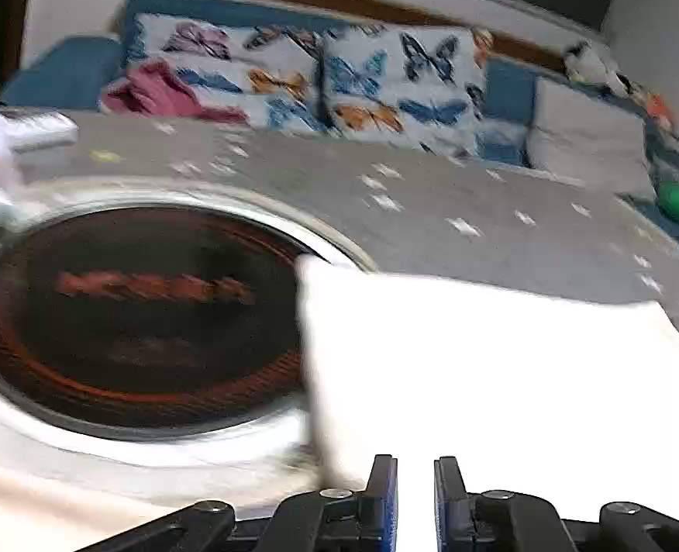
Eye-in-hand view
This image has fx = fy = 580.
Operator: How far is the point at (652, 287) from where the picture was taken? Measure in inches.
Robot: 19.5
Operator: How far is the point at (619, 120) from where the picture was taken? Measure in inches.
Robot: 86.6
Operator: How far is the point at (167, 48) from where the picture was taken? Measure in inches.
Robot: 64.4
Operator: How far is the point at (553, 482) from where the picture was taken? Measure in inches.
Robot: 9.3
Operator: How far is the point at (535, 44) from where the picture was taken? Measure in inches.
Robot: 104.0
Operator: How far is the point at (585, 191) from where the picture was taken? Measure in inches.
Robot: 28.7
